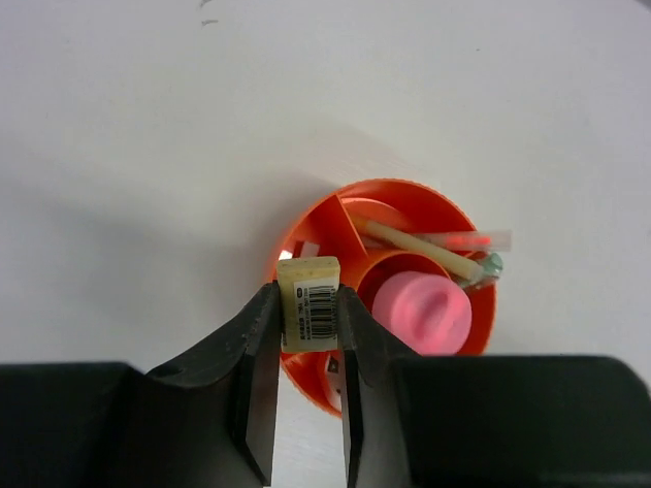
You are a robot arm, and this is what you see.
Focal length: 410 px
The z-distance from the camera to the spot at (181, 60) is 31 cm.
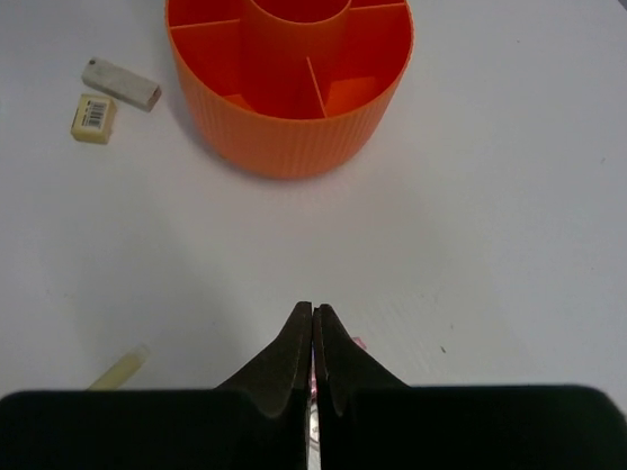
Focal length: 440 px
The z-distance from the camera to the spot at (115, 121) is 33 cm.
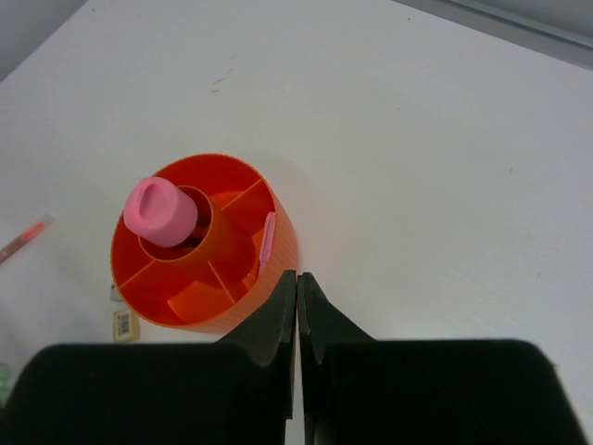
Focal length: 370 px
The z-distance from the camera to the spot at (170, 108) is 48 cm.
